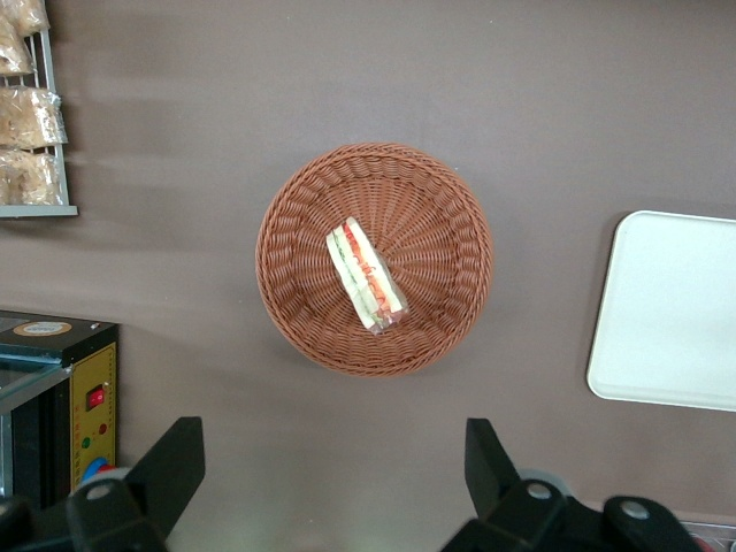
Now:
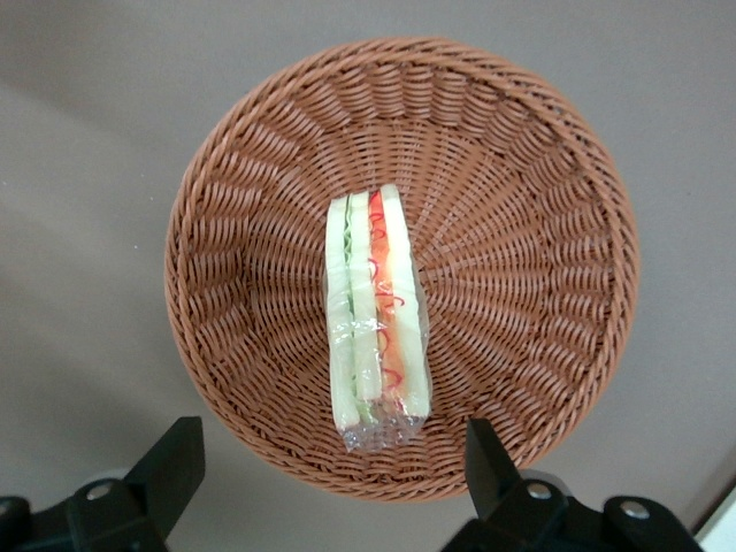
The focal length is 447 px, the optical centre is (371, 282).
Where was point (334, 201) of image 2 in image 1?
[327, 236]
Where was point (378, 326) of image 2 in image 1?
[368, 282]
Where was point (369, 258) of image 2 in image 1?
[353, 255]
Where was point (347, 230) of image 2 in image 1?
[339, 247]
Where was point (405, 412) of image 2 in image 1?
[392, 311]
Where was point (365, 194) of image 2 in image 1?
[340, 227]
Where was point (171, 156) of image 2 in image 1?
[240, 249]
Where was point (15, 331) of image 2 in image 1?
[198, 370]
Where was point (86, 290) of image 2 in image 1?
[225, 333]
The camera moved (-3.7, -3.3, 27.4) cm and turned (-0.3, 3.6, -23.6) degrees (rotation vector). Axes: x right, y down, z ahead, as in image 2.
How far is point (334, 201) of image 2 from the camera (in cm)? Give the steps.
Same point in image 1: (327, 236)
Lens distortion: small
With the camera's turn undone = (327, 236) rotated by (0.3, -3.6, 23.6) degrees = (322, 214)
Parallax in y = 214 - 201 = 13 px
Pixels from centre = 214 - 282 = -68 px
Depth = (focal length * move down - pixels from centre * move ahead) / parallax = (447 * (-3.3) - (-68) * 27.4) / 13 = (-1475.1 - (-1863.2)) / 13 = 388.1 / 13 = 29.9 cm
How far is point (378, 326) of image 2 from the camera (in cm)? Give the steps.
Same point in image 1: (368, 282)
Lens distortion: small
With the camera's turn undone = (368, 282) rotated by (0.3, -3.6, 23.6) degrees = (341, 273)
Parallax in y = 273 - 326 = -53 px
Pixels from centre = 273 - 282 = -9 px
Depth = (focal length * move down - pixels from centre * move ahead) / parallax = (447 * (-3.3) - (-9) * 27.4) / (-53) = (-1475.1 - (-246.6)) / (-53) = -1228.5 / (-53) = 23.2 cm
